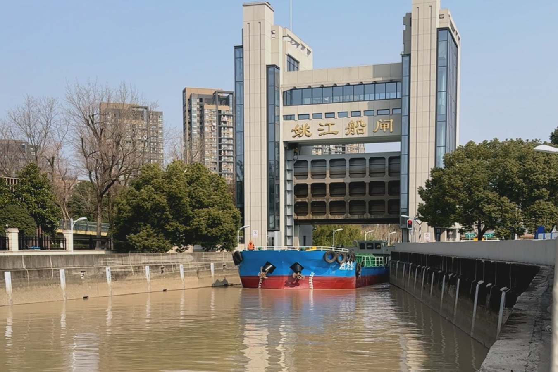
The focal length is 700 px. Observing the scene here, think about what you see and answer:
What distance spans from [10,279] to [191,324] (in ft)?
28.7

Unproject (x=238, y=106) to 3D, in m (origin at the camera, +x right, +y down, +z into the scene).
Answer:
(-3.94, -7.73, 67.31)

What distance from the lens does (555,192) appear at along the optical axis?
4409 centimetres

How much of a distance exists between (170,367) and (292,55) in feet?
189

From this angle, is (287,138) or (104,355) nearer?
(104,355)

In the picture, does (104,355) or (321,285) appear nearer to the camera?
(104,355)

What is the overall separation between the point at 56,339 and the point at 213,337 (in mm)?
4448

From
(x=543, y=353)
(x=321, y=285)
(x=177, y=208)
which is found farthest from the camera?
(x=177, y=208)

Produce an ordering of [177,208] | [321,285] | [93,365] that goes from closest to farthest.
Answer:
[93,365] → [321,285] → [177,208]

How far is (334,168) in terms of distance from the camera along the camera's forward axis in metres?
68.7

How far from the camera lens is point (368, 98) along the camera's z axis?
212 ft

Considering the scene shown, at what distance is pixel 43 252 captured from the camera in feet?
128

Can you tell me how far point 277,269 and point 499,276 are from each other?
2313cm

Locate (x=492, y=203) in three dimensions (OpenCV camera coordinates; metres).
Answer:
(13.77, 1.16, 45.00)

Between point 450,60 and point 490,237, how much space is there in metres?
18.7

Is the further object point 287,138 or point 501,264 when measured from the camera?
point 287,138

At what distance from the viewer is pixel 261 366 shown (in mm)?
16328

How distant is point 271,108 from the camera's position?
216 ft

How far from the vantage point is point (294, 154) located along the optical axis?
69.9 metres

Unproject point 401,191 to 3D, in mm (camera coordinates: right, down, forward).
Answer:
(10856, 496, 61875)

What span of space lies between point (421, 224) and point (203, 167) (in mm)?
19943

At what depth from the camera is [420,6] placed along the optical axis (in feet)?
202

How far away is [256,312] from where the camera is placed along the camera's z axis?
27.6 meters
